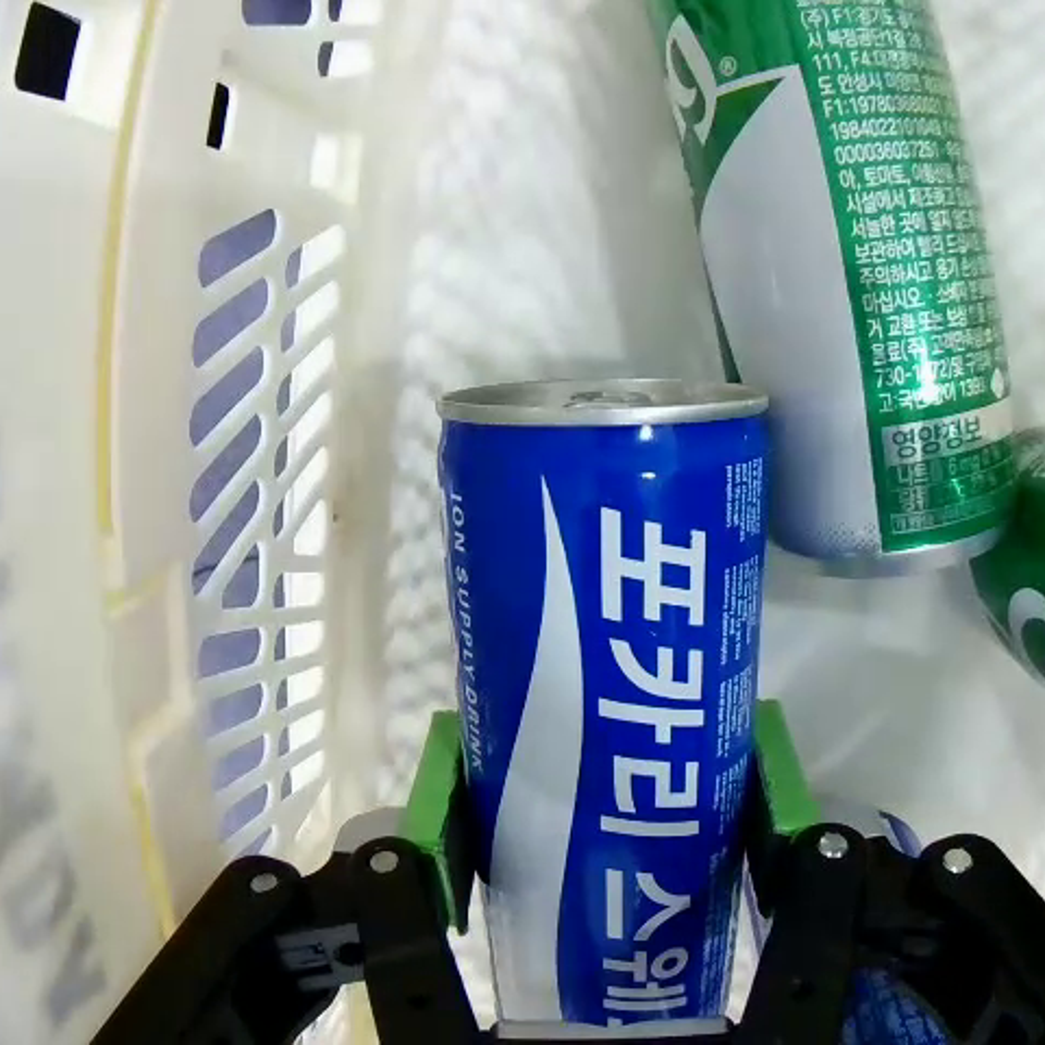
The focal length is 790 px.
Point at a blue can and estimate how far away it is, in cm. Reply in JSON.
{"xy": [606, 697], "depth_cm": 10.8}
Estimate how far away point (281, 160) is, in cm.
11.0
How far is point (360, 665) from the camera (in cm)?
18.3
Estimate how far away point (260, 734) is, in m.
0.138
